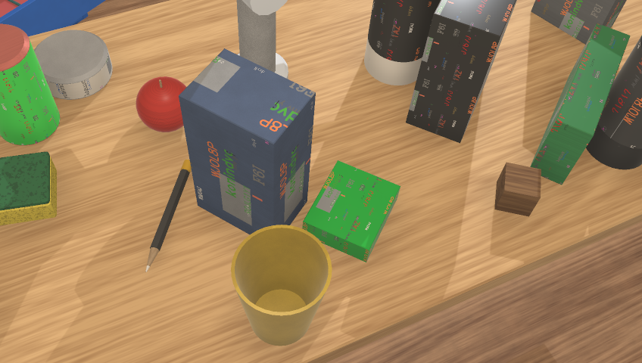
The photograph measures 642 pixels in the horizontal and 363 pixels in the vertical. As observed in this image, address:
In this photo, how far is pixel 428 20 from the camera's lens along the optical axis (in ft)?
2.42

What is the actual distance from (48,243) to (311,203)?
268 millimetres

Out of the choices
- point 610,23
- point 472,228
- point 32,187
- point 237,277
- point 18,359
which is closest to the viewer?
point 237,277

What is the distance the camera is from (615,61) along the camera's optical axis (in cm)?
73.2

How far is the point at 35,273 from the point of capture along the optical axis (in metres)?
0.65

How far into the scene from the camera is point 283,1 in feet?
2.20

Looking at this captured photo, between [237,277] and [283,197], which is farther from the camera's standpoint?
[283,197]

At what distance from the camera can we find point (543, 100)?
81.5 centimetres

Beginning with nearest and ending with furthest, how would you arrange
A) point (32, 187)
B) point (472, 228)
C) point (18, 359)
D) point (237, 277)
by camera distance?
point (237, 277)
point (18, 359)
point (32, 187)
point (472, 228)

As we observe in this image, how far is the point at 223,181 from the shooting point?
2.068ft

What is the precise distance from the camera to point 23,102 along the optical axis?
67.9 cm

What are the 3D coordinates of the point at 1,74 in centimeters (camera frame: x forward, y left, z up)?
(63.9, 30.5, 10.2)

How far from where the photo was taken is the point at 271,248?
59.7cm

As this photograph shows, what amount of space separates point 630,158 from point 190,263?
0.49m

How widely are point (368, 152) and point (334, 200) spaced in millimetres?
97

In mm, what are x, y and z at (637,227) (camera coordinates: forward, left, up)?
(1537, -724, -105)

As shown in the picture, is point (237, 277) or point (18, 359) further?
point (18, 359)

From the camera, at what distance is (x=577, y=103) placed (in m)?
0.69

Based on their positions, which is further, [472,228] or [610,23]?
[610,23]

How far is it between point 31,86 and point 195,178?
19.3 centimetres

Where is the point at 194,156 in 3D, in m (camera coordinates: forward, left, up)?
(0.624, 0.117, 0.023)

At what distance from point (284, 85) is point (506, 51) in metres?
0.40

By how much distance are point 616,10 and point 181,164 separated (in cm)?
57.7
